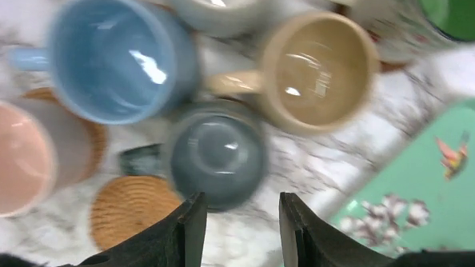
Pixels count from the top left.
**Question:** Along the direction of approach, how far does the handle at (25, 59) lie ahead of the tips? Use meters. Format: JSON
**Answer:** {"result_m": 0.123}

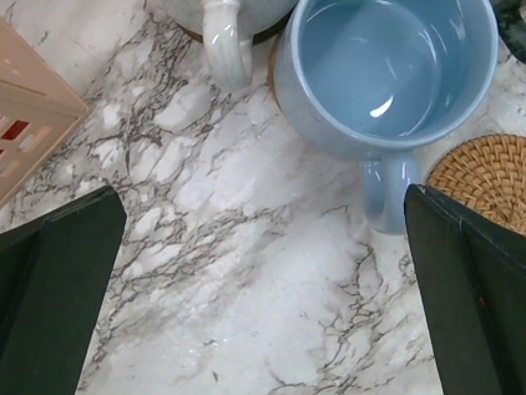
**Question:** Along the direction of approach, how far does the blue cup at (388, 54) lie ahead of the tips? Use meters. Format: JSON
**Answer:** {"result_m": 0.142}

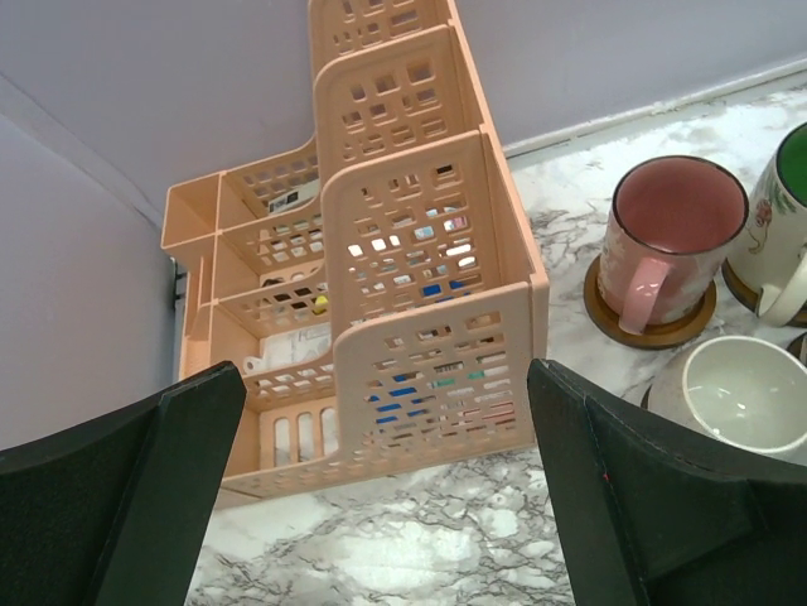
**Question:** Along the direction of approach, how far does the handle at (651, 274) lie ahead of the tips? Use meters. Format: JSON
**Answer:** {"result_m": 0.147}

